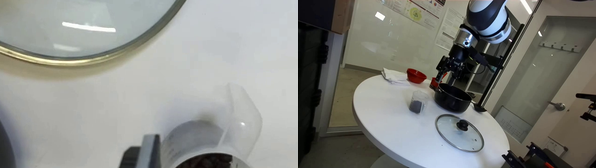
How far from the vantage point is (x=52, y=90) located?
0.353 meters

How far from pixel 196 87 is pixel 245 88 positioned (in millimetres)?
47

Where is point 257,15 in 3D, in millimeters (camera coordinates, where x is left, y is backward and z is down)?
(-99, -333, -62)

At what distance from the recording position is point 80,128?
0.365 meters

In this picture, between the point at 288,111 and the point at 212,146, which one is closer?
the point at 212,146

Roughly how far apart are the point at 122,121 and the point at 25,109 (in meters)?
0.090

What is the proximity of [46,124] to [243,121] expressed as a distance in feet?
0.622

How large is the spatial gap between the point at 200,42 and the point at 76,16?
0.111 meters

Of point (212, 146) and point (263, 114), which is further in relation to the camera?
point (263, 114)

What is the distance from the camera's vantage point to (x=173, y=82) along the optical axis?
0.351 metres

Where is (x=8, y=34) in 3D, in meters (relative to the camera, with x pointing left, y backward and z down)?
(0.120, -0.338, -0.042)

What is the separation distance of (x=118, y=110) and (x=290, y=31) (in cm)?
17.8

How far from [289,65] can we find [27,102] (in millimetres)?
248

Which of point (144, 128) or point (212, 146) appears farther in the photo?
point (144, 128)

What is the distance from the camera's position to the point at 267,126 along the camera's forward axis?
364mm

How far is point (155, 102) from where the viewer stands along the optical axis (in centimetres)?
35.7

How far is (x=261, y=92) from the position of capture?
35.4 centimetres

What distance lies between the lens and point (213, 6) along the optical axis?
33.0 centimetres

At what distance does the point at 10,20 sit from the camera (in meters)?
0.334

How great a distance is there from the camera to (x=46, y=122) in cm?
36.2

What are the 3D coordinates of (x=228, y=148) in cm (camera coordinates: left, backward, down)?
(-6.7, -30.7, 5.5)
